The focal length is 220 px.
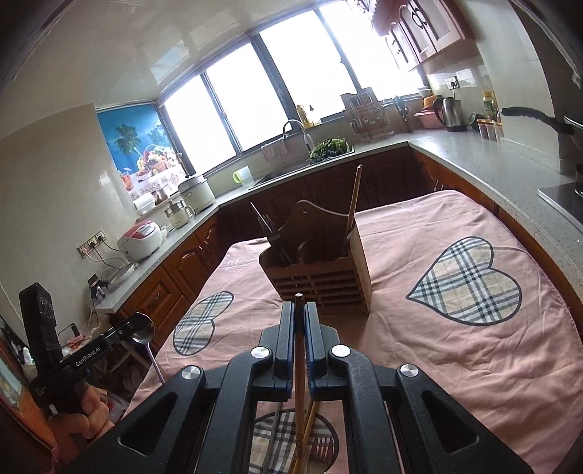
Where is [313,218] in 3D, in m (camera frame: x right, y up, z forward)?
(0.026, 0.050, 0.348)

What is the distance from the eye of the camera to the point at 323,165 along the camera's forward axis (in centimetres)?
132.6

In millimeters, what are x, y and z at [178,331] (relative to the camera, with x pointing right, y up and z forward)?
(-306, -210, 498)

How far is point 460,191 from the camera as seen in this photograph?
60.8 cm

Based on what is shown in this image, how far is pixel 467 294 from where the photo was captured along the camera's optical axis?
10.54 inches

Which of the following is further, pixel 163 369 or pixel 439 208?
pixel 439 208

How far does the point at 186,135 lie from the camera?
214.1 cm

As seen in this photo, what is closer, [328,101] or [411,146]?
[411,146]

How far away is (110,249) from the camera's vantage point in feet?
3.960

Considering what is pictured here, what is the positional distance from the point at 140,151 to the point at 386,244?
7.724ft

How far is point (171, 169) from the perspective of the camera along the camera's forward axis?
2.091m

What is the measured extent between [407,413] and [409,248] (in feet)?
1.416

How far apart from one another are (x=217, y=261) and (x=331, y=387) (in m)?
1.607

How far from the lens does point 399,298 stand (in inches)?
13.31

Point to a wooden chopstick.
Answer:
(300, 365)

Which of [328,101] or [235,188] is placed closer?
[328,101]

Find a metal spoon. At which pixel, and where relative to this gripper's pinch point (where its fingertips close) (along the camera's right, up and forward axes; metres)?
[144, 334], offset (-0.179, -0.062, 0.076)

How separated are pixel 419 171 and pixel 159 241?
1.683 m

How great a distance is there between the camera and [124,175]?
151.1cm
